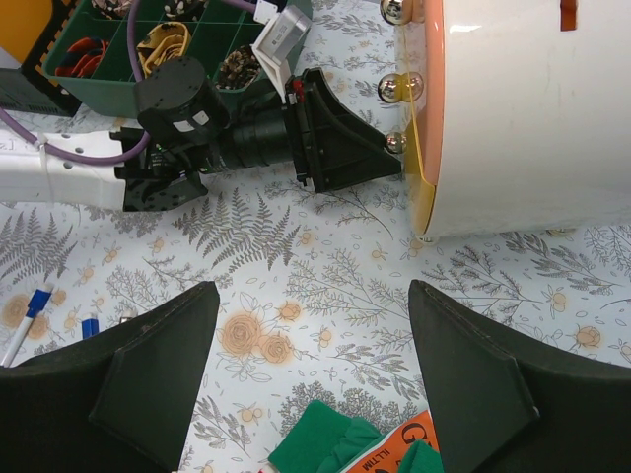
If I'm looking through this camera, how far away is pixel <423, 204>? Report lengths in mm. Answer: Approx. 249 mm.
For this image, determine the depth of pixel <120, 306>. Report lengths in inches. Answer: Approx. 17.2 in.
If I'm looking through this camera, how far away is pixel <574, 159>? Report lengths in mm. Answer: Approx. 199 mm.
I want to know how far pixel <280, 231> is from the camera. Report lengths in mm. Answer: Approx. 433 mm.
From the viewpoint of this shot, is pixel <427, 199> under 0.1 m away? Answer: No.
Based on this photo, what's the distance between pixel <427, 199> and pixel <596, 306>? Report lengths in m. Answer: Approx. 0.230 m.
